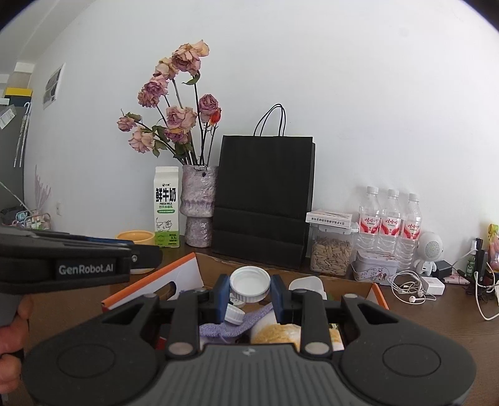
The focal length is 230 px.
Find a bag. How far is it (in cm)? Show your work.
Position in the image: (265, 175)
Edges: (217, 179), (313, 189)
Span in pixels = √((313 − 217)² + (189 − 179)²) = 97 px
True span ≈ 25.5 cm
Distance = focal length × true span / span in pixels = 230 × 25.5 / 97 = 60.5 cm
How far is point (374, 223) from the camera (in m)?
0.55
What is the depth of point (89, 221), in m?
1.06
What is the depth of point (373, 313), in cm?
7.5
